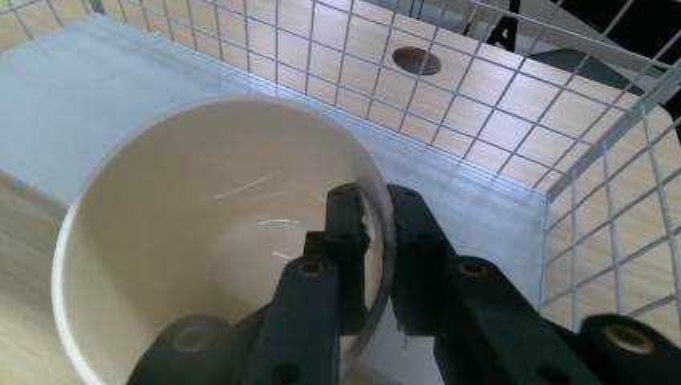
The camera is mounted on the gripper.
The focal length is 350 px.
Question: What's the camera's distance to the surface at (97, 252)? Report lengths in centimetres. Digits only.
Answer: 10.3

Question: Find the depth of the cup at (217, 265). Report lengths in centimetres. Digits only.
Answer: 17.3

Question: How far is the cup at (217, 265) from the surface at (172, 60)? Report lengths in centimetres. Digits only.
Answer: 18.7

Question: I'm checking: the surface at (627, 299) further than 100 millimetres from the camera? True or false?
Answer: true

